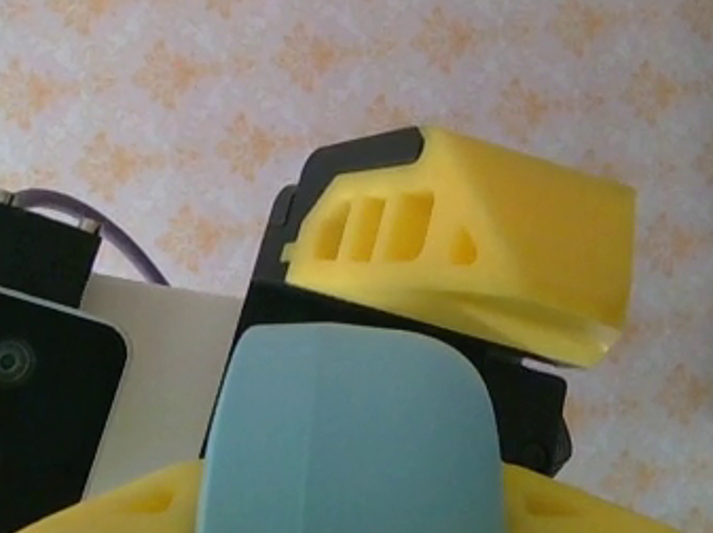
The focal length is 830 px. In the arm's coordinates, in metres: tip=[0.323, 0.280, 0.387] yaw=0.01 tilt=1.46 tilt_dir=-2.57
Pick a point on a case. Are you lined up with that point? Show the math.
Case: pixel (348, 506)
Where the gripper would land, going straight down: right of the image
Gap right in the image: about 0.006 m (measured in the arm's xy plane; from this camera angle, the point appears left of the landing spot)
Gap up in the image: about 0.025 m
Image right, in the arm's axes = (cos(yaw), sin(yaw)) = (cos(0.01), sin(0.01)) = (1.000, 0.010)
Image up, in the arm's axes = (-sin(yaw), cos(yaw)) = (-0.010, 1.000)
Move = gap right * image right + gap up * image up = 0.006 * (1.000, 0.010) + 0.025 * (-0.010, 1.000) = (0.006, 0.025) m
Target = tip + move = (0.323, 0.280) + (0.006, 0.025) = (0.329, 0.305) m
Distance to move = sqrt(0.006^2 + 0.025^2) = 0.026 m
Lined up (within 0.02 m)? 0.026 >= 0.02, so no
